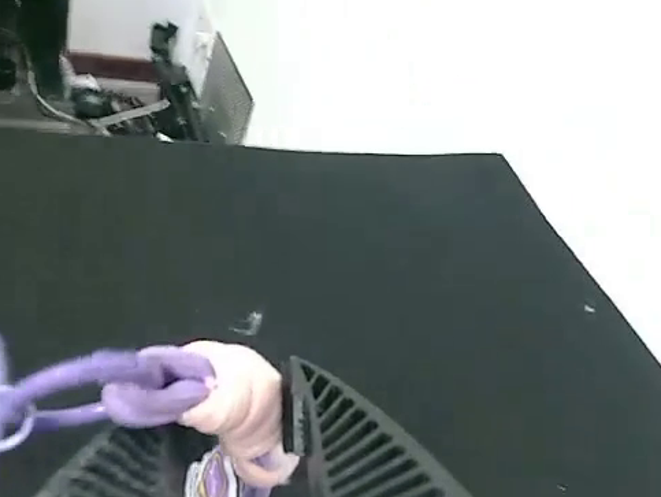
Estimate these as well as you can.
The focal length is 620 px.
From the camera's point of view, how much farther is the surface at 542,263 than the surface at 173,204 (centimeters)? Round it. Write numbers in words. Six centimetres.
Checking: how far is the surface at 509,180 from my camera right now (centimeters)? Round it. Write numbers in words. Forty-nine centimetres.
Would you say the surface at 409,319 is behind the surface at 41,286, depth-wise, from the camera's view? Yep.
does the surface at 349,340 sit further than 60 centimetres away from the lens Nope.
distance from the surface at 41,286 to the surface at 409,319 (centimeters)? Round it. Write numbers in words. Twenty centimetres.
